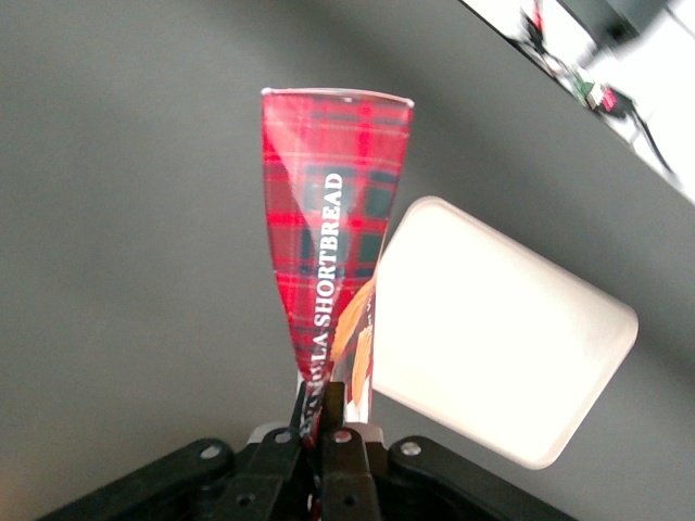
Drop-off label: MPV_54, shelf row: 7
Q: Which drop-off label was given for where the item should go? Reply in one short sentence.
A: The drop-off label given is MPV_54.
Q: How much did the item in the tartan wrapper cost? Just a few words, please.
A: Can't tell from the photo.
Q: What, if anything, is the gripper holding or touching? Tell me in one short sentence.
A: The gripper is holding a red tartan shortbread packet.
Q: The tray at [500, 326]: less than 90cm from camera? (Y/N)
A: Y.
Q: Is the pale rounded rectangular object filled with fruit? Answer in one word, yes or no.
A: No
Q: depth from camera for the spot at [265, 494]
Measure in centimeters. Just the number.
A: 8.6
